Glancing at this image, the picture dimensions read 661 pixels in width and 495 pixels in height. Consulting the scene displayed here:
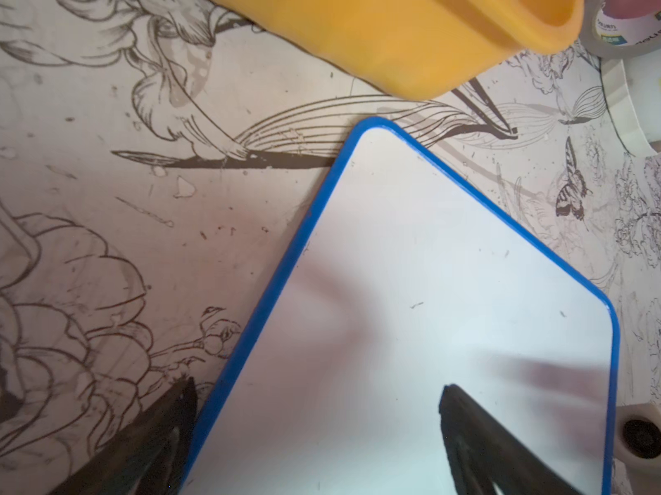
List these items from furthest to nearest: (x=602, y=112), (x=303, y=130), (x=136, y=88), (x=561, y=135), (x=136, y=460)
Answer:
(x=602, y=112)
(x=561, y=135)
(x=303, y=130)
(x=136, y=88)
(x=136, y=460)

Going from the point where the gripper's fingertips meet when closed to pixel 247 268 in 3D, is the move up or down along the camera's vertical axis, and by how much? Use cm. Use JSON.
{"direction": "up", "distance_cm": 4.1}

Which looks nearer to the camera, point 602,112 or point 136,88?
point 136,88

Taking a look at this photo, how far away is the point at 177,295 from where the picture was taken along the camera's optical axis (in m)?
0.094

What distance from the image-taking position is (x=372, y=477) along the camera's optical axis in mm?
128

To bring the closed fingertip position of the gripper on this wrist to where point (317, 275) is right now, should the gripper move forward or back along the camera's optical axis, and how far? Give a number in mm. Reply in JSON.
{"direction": "forward", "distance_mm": 27}

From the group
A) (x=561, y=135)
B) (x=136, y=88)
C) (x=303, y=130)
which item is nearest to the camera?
(x=136, y=88)

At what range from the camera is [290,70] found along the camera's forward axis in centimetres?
12.4

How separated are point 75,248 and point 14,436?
4.9 cm

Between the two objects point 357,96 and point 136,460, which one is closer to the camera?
point 136,460

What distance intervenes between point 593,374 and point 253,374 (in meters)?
0.295

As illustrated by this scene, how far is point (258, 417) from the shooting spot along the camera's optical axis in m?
0.105

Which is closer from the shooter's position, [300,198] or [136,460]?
[136,460]

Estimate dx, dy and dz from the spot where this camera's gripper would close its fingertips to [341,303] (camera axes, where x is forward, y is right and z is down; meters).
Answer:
(0.031, 0.008, -0.025)

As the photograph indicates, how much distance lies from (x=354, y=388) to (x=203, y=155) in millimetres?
112

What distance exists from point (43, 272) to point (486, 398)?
211mm

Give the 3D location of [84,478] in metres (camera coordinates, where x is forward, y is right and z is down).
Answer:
(0.057, -0.052, 0.046)

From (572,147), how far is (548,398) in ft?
0.722

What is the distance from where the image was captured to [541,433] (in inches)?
7.69

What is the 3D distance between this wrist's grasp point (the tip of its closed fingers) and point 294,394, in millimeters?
21

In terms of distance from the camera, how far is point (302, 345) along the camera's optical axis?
0.116m

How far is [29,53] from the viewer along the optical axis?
0.079 metres

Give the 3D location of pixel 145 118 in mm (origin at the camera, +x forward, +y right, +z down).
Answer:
(94, -65, -42)

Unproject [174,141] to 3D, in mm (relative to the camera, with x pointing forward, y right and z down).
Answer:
(98, -57, -36)

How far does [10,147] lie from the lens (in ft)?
0.249

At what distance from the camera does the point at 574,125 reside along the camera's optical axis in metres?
0.285

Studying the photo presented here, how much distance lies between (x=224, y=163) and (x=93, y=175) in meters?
0.041
